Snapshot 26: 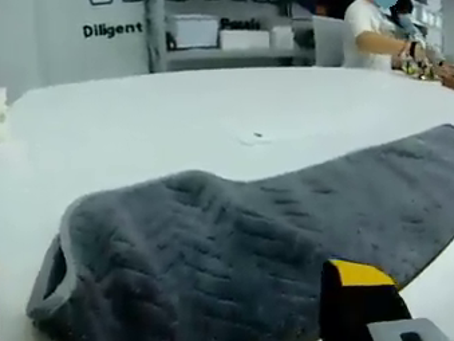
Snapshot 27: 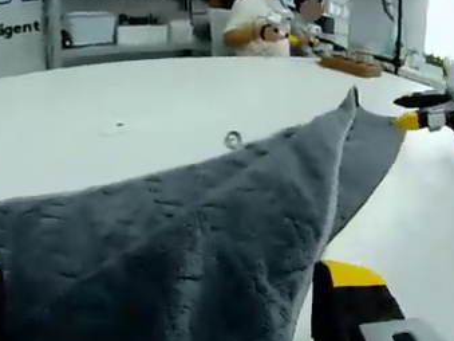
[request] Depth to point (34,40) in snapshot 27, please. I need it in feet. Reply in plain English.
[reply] Point (34,40) in snapshot 27 is at a depth of 5.9 feet.
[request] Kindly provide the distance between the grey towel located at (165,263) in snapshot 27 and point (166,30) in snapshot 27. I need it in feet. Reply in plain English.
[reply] In the real scene, the grey towel located at (165,263) in snapshot 27 and point (166,30) in snapshot 27 are separated by 8.6 feet, point to point.
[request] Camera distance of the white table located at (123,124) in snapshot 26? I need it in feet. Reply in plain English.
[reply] The camera sees the white table located at (123,124) in snapshot 26 at a depth of 1.5 feet.
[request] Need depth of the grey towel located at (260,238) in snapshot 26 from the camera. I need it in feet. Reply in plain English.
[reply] The estimated depth of the grey towel located at (260,238) in snapshot 26 from the camera is 0.7 feet.
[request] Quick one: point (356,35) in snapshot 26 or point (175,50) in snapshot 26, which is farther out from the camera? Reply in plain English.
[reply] Between point (175,50) in snapshot 26 and point (356,35) in snapshot 26, the more distant from the lens is point (175,50) in snapshot 26.
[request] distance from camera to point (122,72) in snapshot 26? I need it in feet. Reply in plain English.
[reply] Looking through the camera, point (122,72) in snapshot 26 is about 7.6 feet away.
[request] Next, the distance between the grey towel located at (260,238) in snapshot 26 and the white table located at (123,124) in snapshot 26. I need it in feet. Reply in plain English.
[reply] Taking depth into account, the grey towel located at (260,238) in snapshot 26 and the white table located at (123,124) in snapshot 26 are 1.1 feet apart.
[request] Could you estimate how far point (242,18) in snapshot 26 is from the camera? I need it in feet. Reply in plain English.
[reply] In camera coordinates, point (242,18) in snapshot 26 has a depth of 8.4 feet.
